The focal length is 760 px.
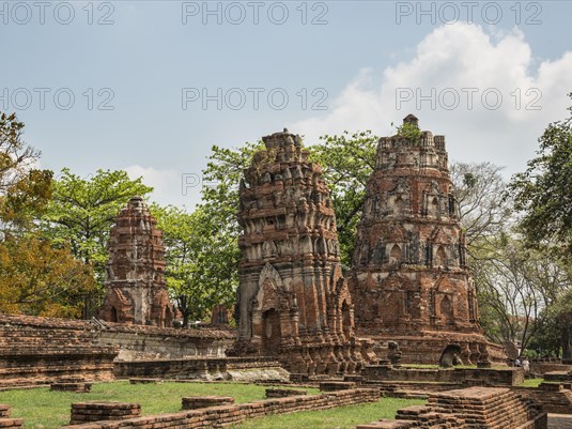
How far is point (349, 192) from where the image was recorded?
42279 mm

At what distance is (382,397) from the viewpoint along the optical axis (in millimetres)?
17873

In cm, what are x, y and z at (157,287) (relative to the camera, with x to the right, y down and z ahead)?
(-636, 360, 3766)

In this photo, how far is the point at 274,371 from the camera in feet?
83.6

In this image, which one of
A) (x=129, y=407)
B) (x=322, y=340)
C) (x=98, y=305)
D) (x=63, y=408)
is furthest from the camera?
(x=98, y=305)

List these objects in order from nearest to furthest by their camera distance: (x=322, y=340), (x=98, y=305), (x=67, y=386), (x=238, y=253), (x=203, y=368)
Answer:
(x=67, y=386)
(x=203, y=368)
(x=322, y=340)
(x=238, y=253)
(x=98, y=305)

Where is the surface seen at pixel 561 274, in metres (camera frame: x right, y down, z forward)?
(19.72, 4.28, 54.30)

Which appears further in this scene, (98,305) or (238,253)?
(98,305)

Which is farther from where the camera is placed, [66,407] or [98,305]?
[98,305]

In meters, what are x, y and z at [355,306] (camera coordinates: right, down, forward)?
(3.72, 4.92, 40.68)

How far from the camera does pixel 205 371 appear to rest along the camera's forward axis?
21408mm

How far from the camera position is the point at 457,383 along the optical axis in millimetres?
24371

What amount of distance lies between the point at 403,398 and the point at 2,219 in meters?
18.4

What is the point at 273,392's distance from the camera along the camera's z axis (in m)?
14.8

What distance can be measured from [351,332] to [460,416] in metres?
16.2

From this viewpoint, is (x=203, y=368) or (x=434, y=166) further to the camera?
(x=434, y=166)

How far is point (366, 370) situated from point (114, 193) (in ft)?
75.1

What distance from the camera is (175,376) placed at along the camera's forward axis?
20.1 m

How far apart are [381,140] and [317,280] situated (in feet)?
50.4

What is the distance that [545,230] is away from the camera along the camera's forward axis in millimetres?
21026

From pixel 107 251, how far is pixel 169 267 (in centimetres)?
458

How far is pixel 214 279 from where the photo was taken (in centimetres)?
3722

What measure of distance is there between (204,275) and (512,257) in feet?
81.2
